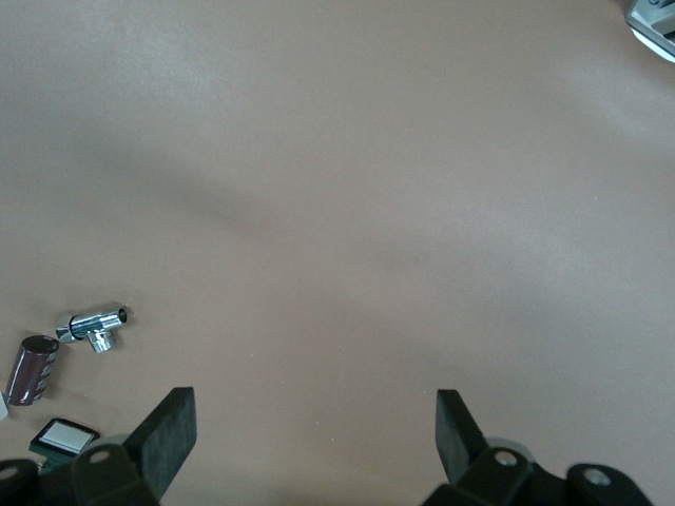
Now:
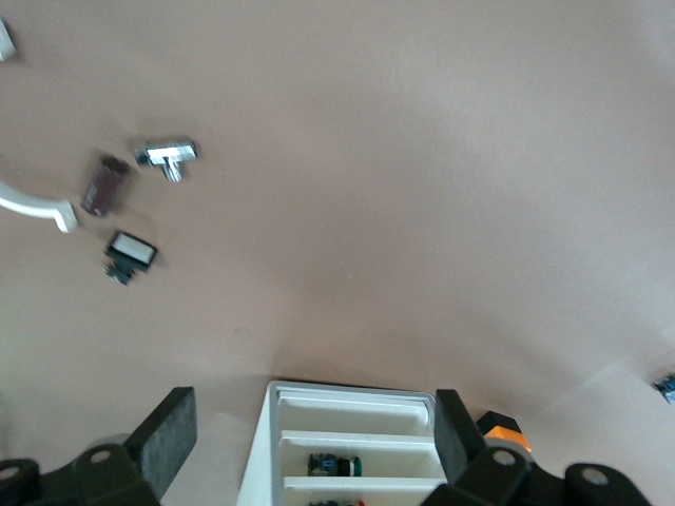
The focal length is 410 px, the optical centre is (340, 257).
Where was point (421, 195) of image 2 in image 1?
[393, 327]
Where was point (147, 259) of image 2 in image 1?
[81, 449]
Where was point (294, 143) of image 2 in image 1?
[232, 292]
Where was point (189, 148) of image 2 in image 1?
[114, 314]
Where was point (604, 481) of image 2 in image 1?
on the gripper
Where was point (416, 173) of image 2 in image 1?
[380, 302]
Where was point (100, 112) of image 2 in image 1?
[26, 291]
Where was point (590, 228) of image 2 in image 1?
[628, 334]
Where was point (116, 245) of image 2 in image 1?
[45, 436]
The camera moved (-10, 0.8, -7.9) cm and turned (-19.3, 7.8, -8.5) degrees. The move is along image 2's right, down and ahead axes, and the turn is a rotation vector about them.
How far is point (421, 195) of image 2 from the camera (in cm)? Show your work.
In image 1: (393, 327)
Lens distortion: small
With the camera's turn undone = (393, 327) rotated by (19.3, -7.8, 8.5) degrees = (336, 191)
Shift in x = 336 - 421 = -85 px
Pixels from centre = 336 - 340 = -4 px
Depth = (focal length * move right - pixels from centre * move ahead) / shift = (410 * (-10) - (-4) * (-7.9)) / (-85) = (-4100 - 31.6) / (-85) = -4131.6 / (-85) = 48.6 cm
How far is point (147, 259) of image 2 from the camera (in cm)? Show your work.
In image 1: (81, 449)
Lens distortion: small
With the camera's turn undone = (81, 449) rotated by (19.3, -7.8, 8.5) degrees = (5, 266)
Shift in x = 5 - 147 = -142 px
Pixels from centre = 5 - 340 = -335 px
Depth = (focal length * move right - pixels from centre * move ahead) / shift = (410 * (-10) - (-335) * (-7.9)) / (-142) = (-4100 - 2646.5) / (-142) = -6746.5 / (-142) = 47.5 cm
